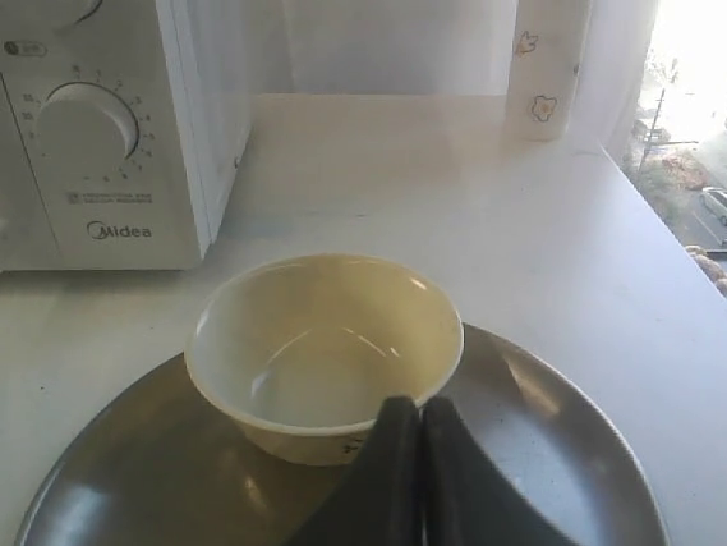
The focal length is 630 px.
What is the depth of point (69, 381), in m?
0.350
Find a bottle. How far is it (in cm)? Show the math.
Position in the image: (551, 64)
Endpoints: (511, 64), (577, 72)
Span in the image = √((577 − 511)² + (72 − 64)²) = 66 px
Actual span ≈ 6.2 cm
Distance from the camera = focal length × actual span ÷ span in the image = 630 × 6.2 ÷ 66 = 59.2 cm
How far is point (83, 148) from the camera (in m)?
0.345
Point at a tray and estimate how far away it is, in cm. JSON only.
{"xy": [564, 449], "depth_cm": 31.0}
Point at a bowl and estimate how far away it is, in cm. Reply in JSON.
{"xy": [327, 352], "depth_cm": 35.5}
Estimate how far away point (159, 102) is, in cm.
34.0
